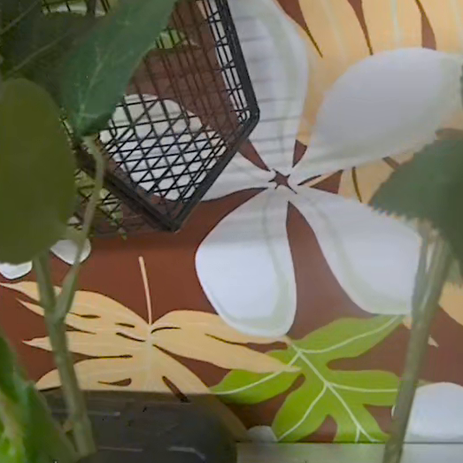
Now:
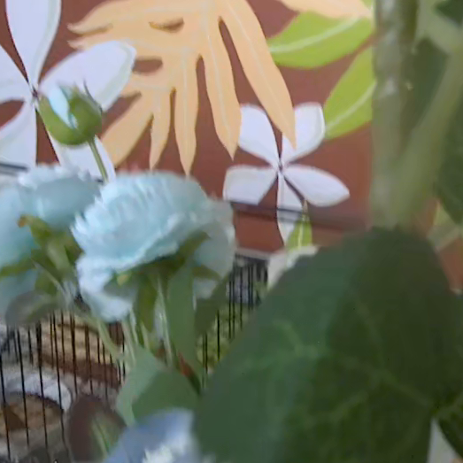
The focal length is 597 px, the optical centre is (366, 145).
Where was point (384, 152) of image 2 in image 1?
moved
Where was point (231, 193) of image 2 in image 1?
out of view
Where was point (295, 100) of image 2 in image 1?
out of view
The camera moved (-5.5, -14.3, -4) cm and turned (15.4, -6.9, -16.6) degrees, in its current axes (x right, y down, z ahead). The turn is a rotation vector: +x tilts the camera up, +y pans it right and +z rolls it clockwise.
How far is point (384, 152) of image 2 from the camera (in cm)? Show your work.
Match in image 1: it moved, so can't triangulate
Depth by eye ≈ 7.1 cm
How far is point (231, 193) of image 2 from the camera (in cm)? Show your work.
Match in image 1: out of view, so can't triangulate
Depth by eye ≈ 45.6 cm
